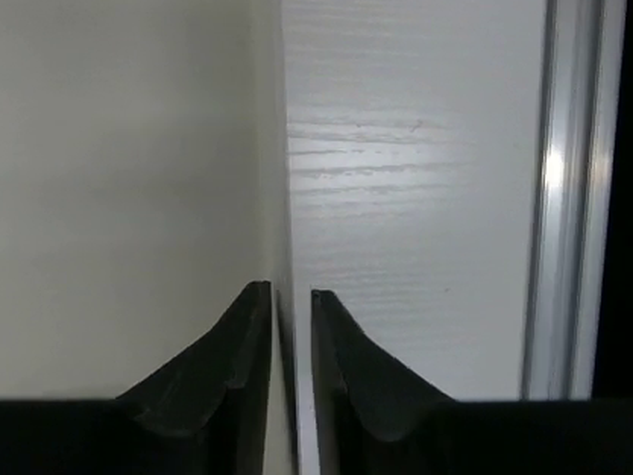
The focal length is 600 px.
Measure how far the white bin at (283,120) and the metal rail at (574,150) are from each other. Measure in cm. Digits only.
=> 11.1
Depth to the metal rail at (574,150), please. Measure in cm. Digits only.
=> 22.7
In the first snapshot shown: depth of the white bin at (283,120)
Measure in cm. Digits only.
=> 20.8
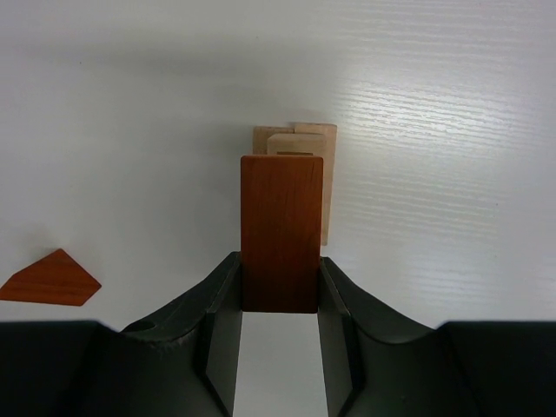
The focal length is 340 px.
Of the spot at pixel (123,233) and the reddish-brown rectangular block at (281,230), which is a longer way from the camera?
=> spot at pixel (123,233)
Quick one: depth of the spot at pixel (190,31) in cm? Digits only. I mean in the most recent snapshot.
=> 19.9
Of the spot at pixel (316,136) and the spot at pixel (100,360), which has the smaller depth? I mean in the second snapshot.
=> spot at pixel (100,360)
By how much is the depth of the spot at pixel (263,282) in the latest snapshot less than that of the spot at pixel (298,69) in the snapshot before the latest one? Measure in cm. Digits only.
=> 7.6
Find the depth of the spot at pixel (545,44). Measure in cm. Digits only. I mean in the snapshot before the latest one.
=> 22.3
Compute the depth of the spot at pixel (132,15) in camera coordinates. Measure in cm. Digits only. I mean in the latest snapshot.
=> 19.9
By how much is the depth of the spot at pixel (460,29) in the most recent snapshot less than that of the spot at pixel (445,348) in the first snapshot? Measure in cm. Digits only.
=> 4.7
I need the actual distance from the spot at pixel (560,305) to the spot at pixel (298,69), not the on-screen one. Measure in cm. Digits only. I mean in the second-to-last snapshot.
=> 13.8
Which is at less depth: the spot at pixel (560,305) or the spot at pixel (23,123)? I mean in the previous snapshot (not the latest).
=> spot at pixel (23,123)
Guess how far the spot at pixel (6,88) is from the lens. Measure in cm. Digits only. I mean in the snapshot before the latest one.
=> 19.4
